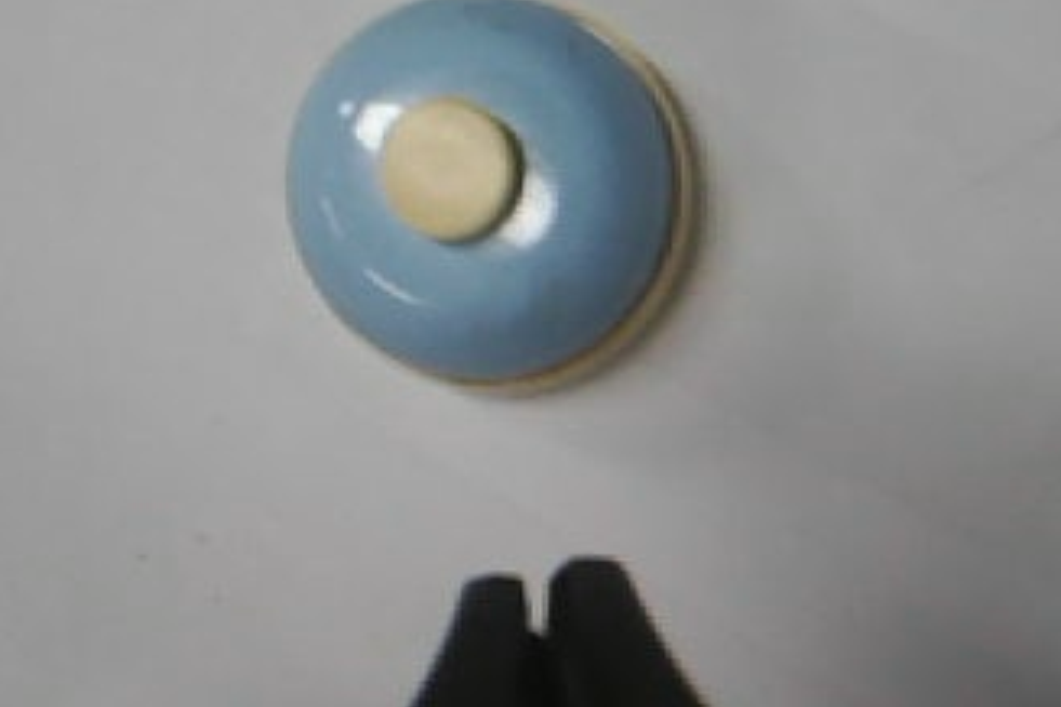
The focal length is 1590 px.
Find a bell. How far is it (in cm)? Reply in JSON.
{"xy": [485, 196], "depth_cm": 23.3}
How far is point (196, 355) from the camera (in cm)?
27.5
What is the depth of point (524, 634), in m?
0.102
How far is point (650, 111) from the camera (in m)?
0.252
